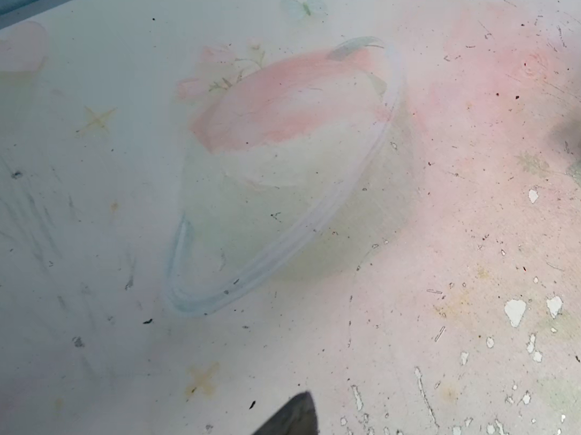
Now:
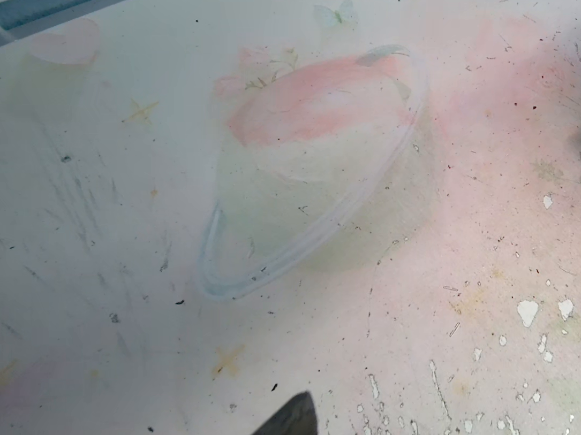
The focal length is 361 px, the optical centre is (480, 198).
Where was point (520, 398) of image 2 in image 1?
[509, 401]
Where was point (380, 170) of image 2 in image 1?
[357, 171]
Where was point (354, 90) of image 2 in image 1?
[326, 87]
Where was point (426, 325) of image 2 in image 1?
[410, 331]
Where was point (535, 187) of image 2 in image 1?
[520, 180]
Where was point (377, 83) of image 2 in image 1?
[350, 78]
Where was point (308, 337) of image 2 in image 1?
[286, 350]
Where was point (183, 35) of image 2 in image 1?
[139, 35]
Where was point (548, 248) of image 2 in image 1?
[535, 244]
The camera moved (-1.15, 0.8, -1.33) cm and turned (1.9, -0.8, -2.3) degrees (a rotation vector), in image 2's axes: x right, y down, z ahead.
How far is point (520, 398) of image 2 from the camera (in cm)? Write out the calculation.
Match in image 1: (509, 401)
Lens distortion: small, but non-square pixels can throw off triangulation
Estimated depth ≈ 28.9 cm
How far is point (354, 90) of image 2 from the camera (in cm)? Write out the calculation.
Match in image 1: (326, 87)
Lens distortion: small, but non-square pixels can throw off triangulation
Estimated depth ≈ 35.8 cm
